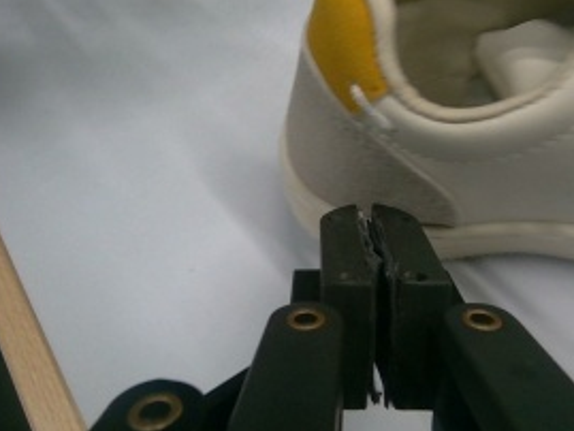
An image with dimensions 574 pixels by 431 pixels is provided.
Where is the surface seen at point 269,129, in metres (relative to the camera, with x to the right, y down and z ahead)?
(-0.006, -0.031, 0.166)

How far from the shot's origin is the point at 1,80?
0.649 feet

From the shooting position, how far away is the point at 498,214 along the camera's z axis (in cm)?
10.3

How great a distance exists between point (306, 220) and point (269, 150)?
0.163ft

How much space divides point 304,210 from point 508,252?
0.06 m

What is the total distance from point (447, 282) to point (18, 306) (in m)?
0.12

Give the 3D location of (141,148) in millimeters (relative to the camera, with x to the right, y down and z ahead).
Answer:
(-50, -24, 167)

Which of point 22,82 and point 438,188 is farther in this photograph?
point 22,82

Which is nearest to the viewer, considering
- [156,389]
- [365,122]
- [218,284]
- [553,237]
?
[156,389]

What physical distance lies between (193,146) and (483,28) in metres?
0.10

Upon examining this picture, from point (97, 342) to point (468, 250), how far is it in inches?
4.00

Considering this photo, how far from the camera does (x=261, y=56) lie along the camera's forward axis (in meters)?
0.19

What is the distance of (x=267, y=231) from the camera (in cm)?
14.1

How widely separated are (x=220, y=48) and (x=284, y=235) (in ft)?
0.32

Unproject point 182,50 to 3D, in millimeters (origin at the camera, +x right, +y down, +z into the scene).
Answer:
(-43, -69, 197)

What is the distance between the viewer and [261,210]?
146 millimetres

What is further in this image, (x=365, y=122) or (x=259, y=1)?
(x=259, y=1)

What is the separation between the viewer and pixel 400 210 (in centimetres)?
9.2

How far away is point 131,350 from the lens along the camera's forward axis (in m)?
0.12

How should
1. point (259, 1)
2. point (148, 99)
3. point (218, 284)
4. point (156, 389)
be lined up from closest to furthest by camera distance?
point (156, 389) → point (218, 284) → point (148, 99) → point (259, 1)

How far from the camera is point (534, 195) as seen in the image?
0.10 metres

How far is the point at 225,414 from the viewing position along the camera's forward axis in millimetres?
63

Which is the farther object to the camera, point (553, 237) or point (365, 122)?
point (553, 237)
